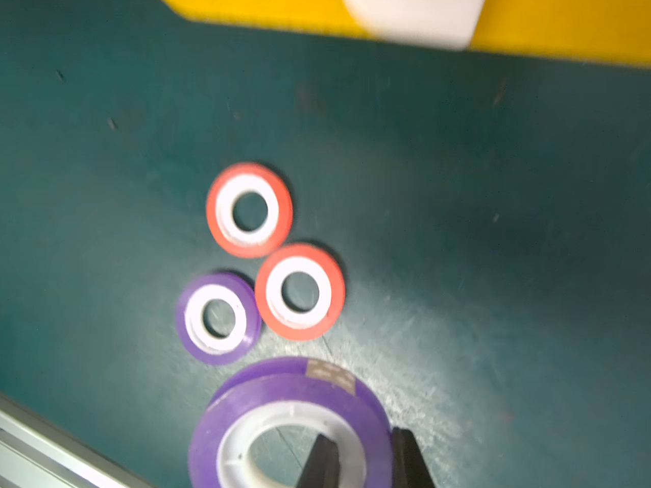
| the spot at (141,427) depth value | 236 millimetres |
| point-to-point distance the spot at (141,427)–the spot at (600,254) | 305 millimetres |
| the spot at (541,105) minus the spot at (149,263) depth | -45 millimetres |
